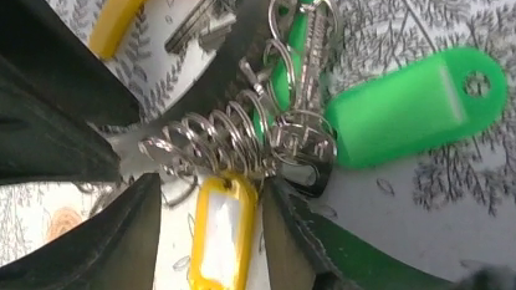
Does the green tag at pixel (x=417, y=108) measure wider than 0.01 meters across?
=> Yes
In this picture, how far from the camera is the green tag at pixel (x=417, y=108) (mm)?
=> 118
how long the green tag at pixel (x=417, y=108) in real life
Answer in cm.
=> 4.1
